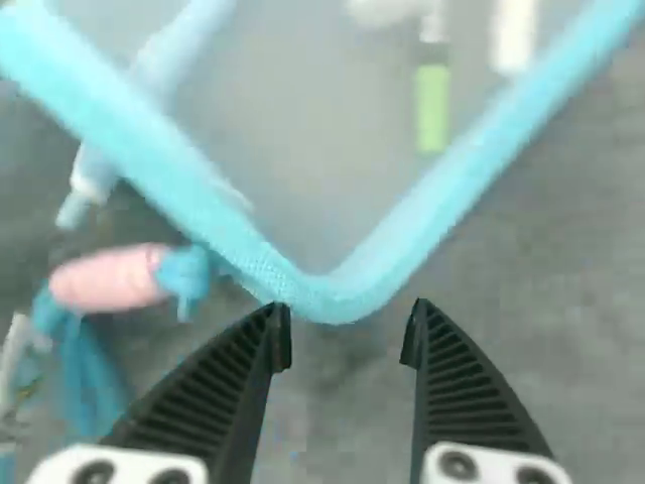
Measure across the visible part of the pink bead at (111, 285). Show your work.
Real span ~ 1.8 cm
Edge pixels: (106, 250), (116, 311)
Apparent span = sqrt((116 - 106)**2 + (311 - 250)**2) = 62 px
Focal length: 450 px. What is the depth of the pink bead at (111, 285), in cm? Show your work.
Distance from the camera = focal length * real span / apparent span = 450 * 1.8 / 62 = 13.1 cm
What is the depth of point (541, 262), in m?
0.156
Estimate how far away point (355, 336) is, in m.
0.150
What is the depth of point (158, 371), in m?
0.142
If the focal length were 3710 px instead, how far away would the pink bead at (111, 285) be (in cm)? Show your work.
Distance from the camera = focal length * real span / apparent span = 3710 * 1.8 / 62 = 107.7 cm
